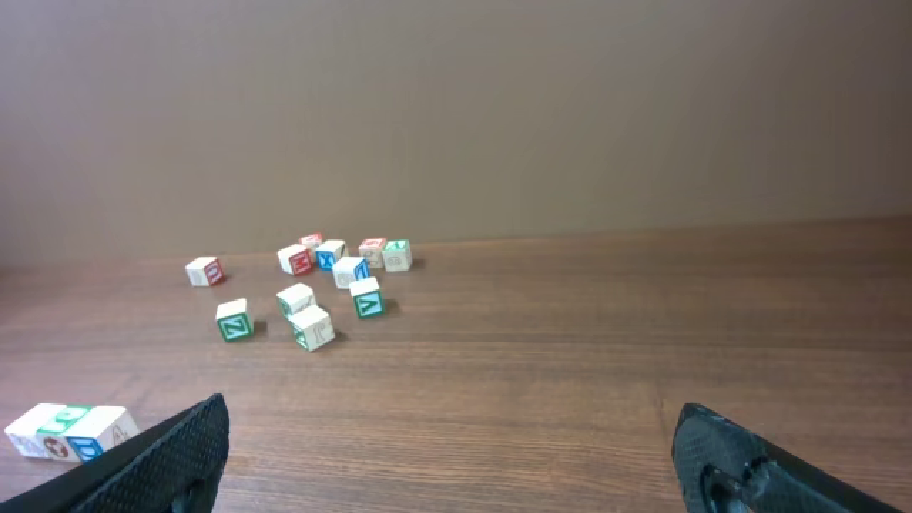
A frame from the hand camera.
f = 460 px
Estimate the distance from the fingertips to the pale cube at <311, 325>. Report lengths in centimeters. 38.7 cm
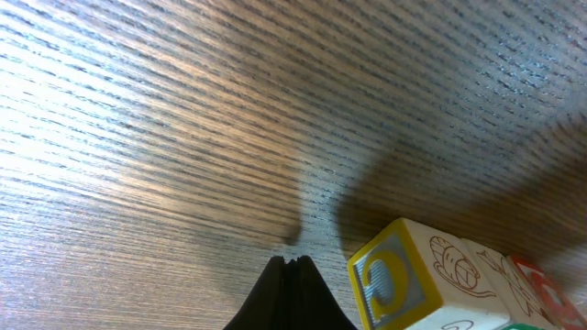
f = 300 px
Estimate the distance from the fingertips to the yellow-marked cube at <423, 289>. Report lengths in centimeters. 3.9 cm
